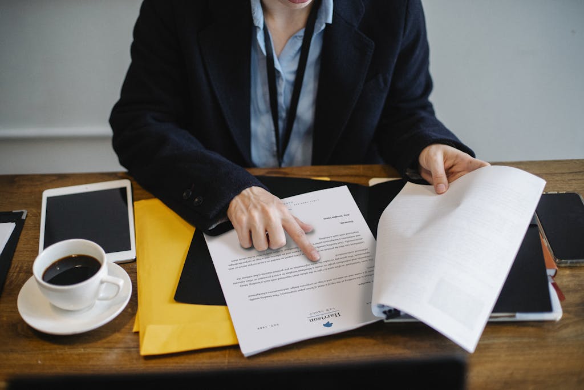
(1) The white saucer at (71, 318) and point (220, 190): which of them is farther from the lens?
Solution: point (220, 190)
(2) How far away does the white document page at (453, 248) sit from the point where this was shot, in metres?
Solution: approximately 0.779 metres
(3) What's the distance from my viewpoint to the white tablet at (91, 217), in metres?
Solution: approximately 0.969 metres
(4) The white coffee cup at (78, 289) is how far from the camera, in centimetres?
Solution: approximately 75.7 centimetres
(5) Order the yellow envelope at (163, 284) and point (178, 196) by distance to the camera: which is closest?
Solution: the yellow envelope at (163, 284)
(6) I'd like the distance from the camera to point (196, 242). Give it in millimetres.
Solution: approximately 916 millimetres
